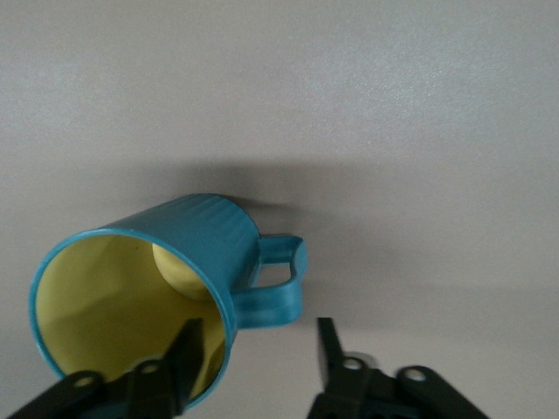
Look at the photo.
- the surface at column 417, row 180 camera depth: 20cm
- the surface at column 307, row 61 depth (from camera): 19cm
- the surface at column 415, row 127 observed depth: 19cm
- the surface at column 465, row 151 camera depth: 19cm
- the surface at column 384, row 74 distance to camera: 19cm
